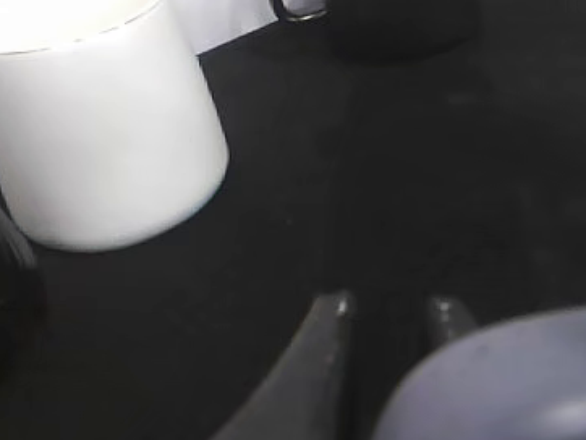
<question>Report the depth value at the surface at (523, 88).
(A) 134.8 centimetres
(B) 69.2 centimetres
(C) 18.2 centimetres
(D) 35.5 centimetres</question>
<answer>(D)</answer>
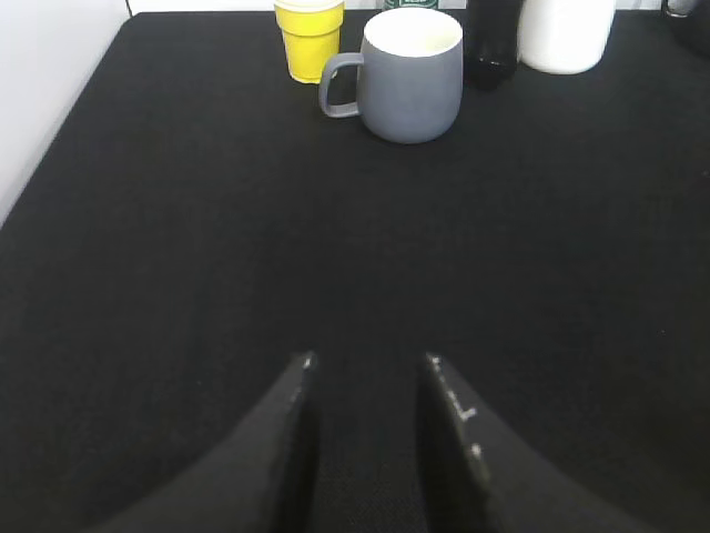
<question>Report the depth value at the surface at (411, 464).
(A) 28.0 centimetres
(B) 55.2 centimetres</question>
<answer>(A)</answer>
